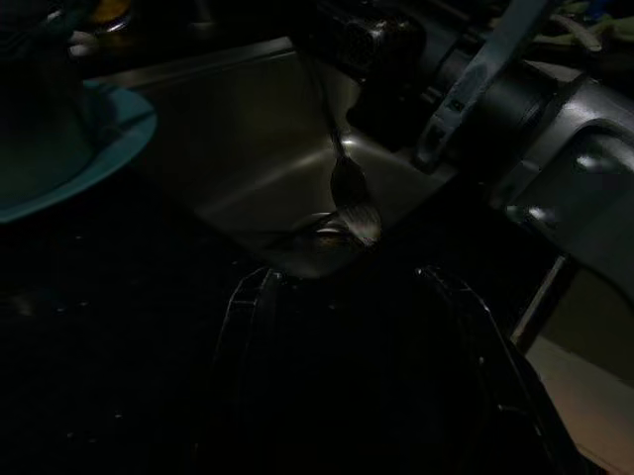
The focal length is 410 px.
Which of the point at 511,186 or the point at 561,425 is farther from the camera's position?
the point at 511,186

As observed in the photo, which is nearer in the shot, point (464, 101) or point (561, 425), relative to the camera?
point (561, 425)

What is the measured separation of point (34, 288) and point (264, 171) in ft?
1.57

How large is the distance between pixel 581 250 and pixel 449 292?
9.9 centimetres

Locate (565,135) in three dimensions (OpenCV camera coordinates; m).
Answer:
(0.087, -0.036, 0.143)

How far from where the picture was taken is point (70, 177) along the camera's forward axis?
0.23 metres

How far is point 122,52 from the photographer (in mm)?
450

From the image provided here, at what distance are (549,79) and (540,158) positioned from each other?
0.04 meters

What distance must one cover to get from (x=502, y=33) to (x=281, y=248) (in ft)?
1.36

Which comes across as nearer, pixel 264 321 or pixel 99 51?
pixel 264 321

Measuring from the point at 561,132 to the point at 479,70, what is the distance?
1.45 inches

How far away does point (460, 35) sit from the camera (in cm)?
16.0

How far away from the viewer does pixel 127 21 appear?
48.4cm

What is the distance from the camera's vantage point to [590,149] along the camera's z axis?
0.14 m

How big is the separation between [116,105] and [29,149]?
92 millimetres

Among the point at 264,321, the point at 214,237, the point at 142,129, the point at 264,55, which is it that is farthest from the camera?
the point at 264,55

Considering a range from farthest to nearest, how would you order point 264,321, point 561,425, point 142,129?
point 142,129, point 264,321, point 561,425

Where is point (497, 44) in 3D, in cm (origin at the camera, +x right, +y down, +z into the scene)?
(6.4, -7.0, 14.5)

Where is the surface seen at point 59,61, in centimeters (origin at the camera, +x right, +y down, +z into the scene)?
(-14.5, -9.6, 22.0)

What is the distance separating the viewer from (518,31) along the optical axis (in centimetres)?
14.1

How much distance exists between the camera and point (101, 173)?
215mm

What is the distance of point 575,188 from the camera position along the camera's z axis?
0.490ft

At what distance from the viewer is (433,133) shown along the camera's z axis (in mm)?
165
